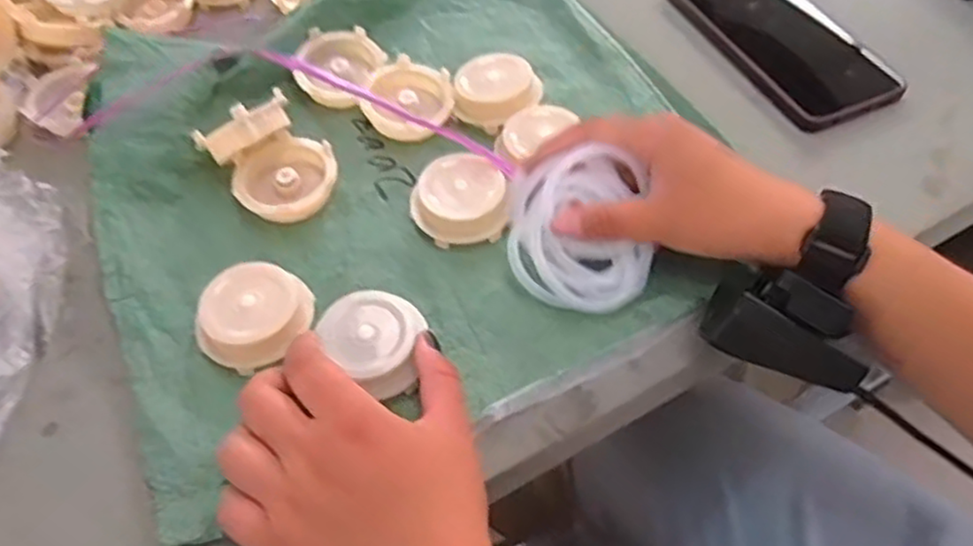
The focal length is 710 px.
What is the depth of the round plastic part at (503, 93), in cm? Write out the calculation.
Endpoints: (453, 93), (543, 93)
True size: about 5.6 cm
Apparent size = 543 - 453 = 90 px
Distance from the camera = focal length * true size / apparent size = 710 * 5.6 / 90 = 44.2 cm
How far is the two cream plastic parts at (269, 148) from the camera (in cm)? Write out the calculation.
Endpoints: (233, 105), (316, 213)
True size: about 7.9 cm
Apparent size = sqrt((316 - 233)^2 + (213 - 105)^2) = 136 px
Distance from the camera = focal length * true size / apparent size = 710 * 7.9 / 136 = 41.2 cm
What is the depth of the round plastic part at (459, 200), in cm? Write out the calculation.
Endpoints: (409, 200), (506, 200)
True size: about 5.4 cm
Apparent size = 506 - 409 = 97 px
Distance from the camera = focal length * true size / apparent size = 710 * 5.4 / 97 = 39.5 cm
